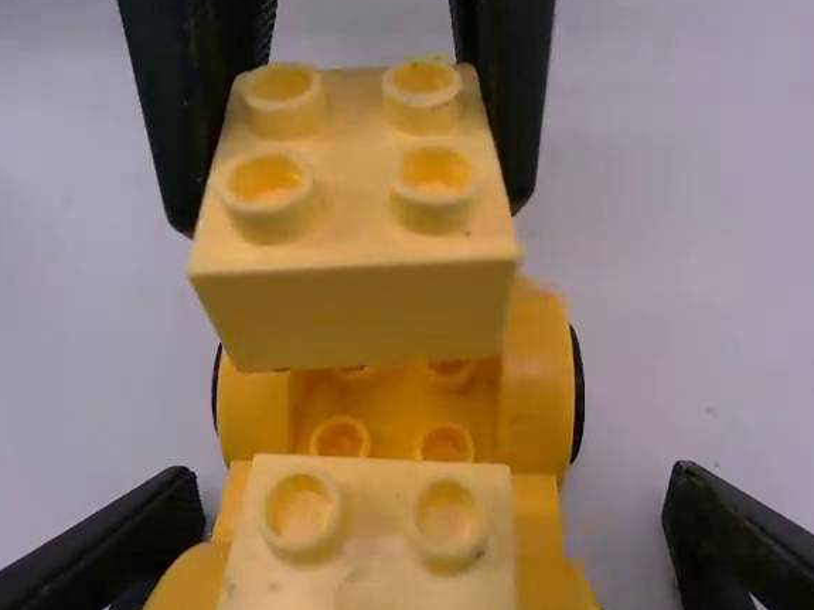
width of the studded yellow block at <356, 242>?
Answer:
That'd be about 3.2cm.
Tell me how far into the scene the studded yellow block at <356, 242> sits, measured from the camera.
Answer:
Roughly 5.5cm from the viewpoint.
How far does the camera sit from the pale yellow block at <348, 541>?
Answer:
Somewhere near 6.0cm.
